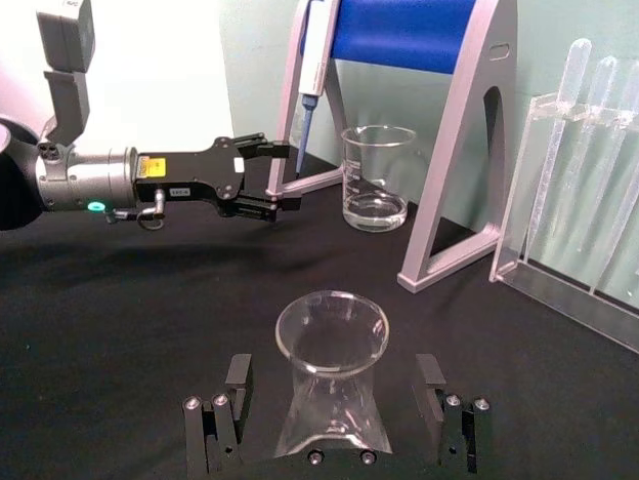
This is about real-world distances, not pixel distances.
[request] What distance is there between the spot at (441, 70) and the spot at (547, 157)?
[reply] 12.3 cm
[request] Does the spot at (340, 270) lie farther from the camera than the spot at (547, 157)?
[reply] yes
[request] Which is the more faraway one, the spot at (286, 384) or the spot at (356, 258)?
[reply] the spot at (356, 258)
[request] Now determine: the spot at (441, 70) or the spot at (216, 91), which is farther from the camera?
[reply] the spot at (216, 91)
